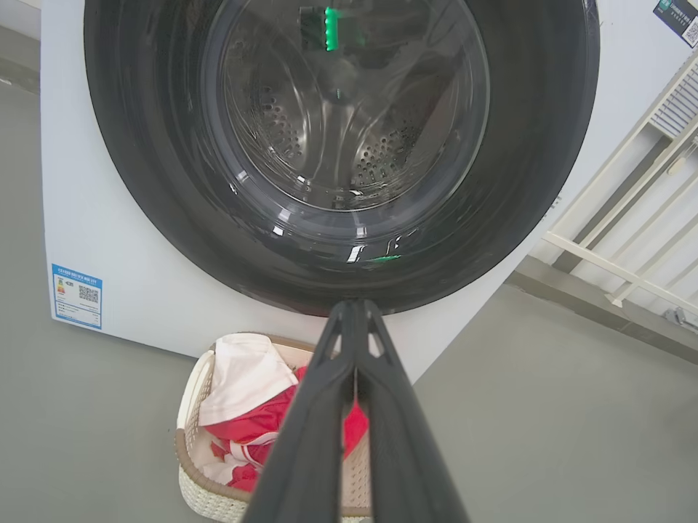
- camera to the spot at pixel [25, 460] longer than camera to the spot at pixel [696, 292]?
- No
- Let me check the distance from the white railing at pixel [688, 203] to the spot at pixel [696, 292].
- Approx. 58.4 cm
- Give the depth of the spot at pixel [79, 351] relative to the camera.
- Approx. 55.5 cm
- Quick one: how much further out is the spot at pixel [25, 92] than the spot at pixel [214, 81]?
- Approx. 63.0 cm
